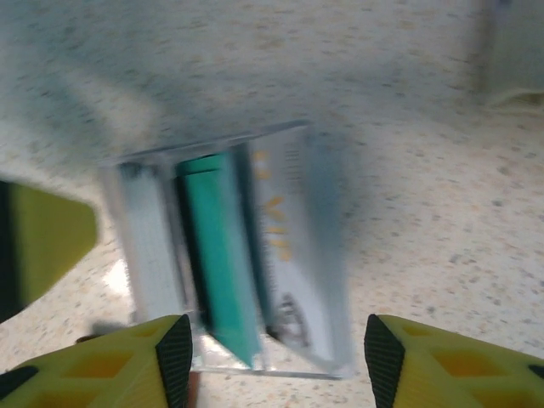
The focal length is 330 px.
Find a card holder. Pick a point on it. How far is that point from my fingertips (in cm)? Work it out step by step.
Where the fingertips would meet: pixel (278, 331), depth ≈ 9.3 cm
Card holder: pixel (225, 220), depth ≈ 13.5 cm
Ahead = object depth - fingertip depth = 13.5 - 9.3 = 4.2 cm
Right of the fingertips ≈ -2.1 cm
Down from the fingertips ≈ -2.9 cm
Total distance = sqrt(ahead^2 + right^2 + down^2) = sqrt(4.2^2 + (-2.1)^2 + (-2.9)^2) = 5.5 cm
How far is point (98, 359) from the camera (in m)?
0.071
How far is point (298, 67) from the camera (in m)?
0.176
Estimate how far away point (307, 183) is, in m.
0.117
